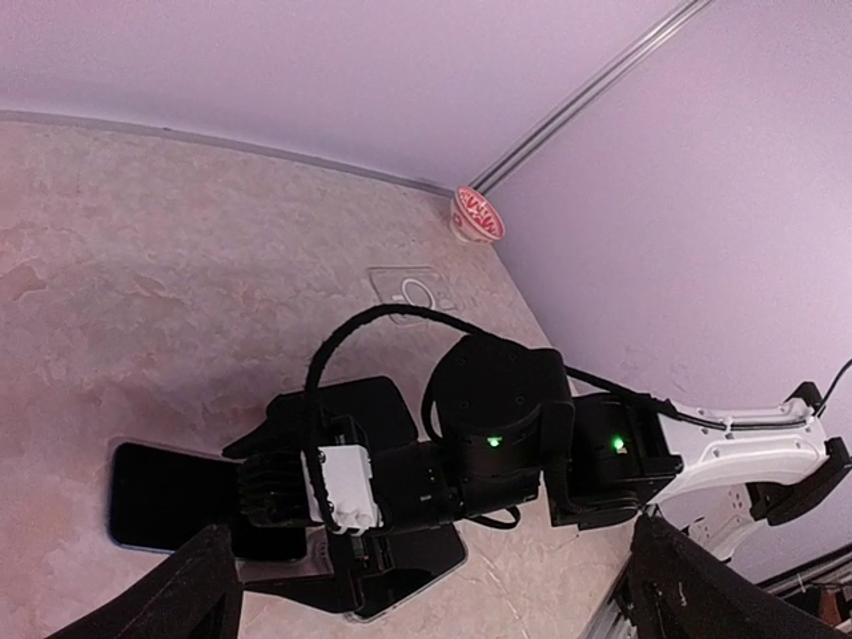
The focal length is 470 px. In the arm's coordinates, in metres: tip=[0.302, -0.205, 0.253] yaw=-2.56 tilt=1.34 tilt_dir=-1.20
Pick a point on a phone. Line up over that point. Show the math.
Phone: pixel (167, 493)
Going straight down, the gripper lands at: (173, 619)
Offset right in the image: about -0.024 m
Offset up in the image: about 0.082 m
Image right, in the arm's axes = (cos(yaw), sin(yaw)) = (cos(-2.56), sin(-2.56)) = (-0.836, -0.549)
Image up, in the arm's axes = (-sin(yaw), cos(yaw)) = (0.549, -0.836)
Move = offset right * image right + offset up * image up = -0.024 * (-0.836, -0.549) + 0.082 * (0.549, -0.836) = (0.065, -0.055) m
New position = tip + move = (0.302, -0.205) + (0.065, -0.055) = (0.367, -0.260) m
Distance to move = sqrt(0.065^2 + (-0.055)^2) = 0.085 m
Lined up before moving (within 0.02 m)? 0.085 >= 0.02, so no
